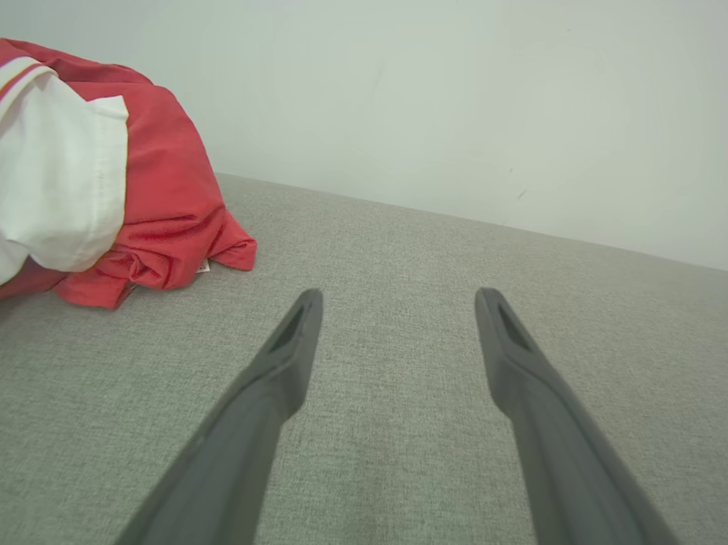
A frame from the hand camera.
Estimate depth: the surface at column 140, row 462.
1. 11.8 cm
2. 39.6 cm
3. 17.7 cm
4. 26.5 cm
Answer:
3
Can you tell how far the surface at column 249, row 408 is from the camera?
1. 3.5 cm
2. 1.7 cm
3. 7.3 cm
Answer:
3
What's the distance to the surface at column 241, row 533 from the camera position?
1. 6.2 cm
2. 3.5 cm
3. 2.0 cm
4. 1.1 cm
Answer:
1
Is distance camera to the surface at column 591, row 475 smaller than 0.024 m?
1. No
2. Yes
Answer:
1
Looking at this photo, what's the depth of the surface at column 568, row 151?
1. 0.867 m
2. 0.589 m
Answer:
2
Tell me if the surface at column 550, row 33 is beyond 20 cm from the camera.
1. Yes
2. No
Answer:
1
